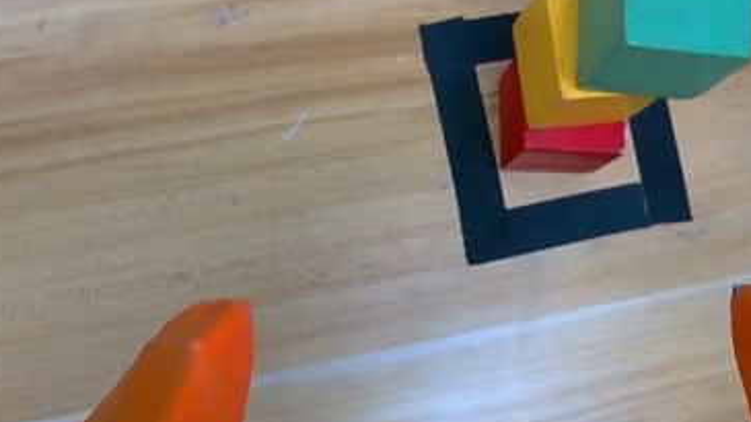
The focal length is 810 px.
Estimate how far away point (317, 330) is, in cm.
32.2
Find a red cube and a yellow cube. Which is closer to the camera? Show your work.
Red cube: at (554, 149), depth ≈ 30.5 cm
Yellow cube: at (558, 101), depth ≈ 27.0 cm
Depths: 27.0 < 30.5
Closer to the camera: yellow cube
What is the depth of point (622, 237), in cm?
34.6
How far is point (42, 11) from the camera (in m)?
0.316
